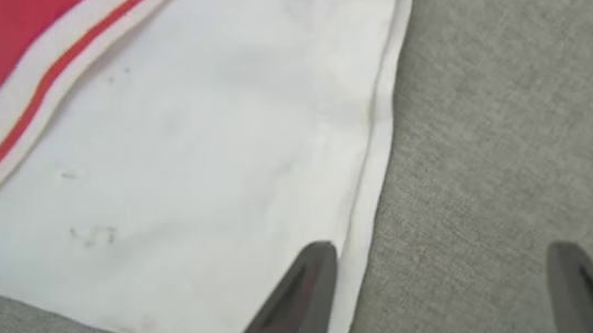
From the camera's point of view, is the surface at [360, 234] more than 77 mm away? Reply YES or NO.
YES.
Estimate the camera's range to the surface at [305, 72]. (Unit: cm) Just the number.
17.3
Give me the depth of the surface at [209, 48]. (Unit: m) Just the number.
0.182
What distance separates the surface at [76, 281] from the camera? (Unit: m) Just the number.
0.185
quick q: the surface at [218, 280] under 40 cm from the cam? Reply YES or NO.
YES.
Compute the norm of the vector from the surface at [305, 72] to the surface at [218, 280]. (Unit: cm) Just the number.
7.0
